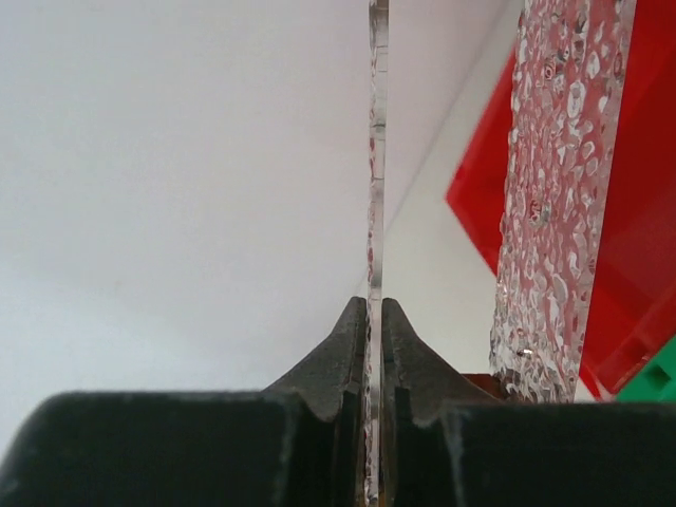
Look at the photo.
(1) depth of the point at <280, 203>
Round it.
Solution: roughly 0.38 m
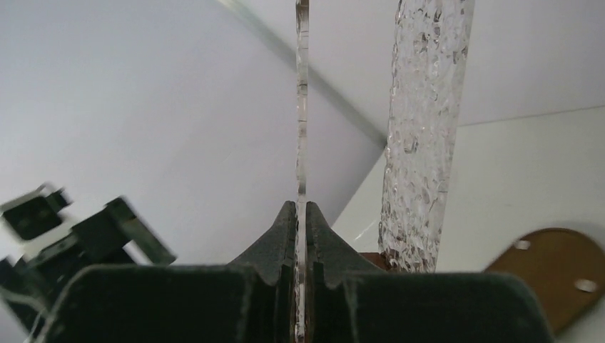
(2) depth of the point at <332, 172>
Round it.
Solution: roughly 0.92 m
